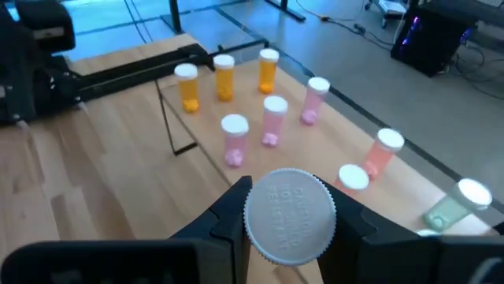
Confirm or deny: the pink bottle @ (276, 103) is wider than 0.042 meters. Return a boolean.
false
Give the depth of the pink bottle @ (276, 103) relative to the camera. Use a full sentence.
Relative to the camera, the pink bottle @ (276, 103) sits at a depth of 27.9 centimeters.
